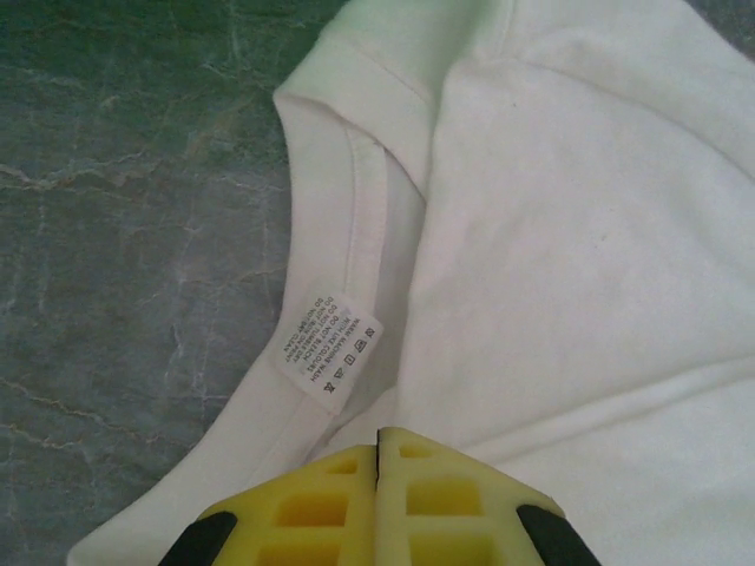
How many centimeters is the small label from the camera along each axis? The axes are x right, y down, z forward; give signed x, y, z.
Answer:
(-1.5, 2.1, 14.4)
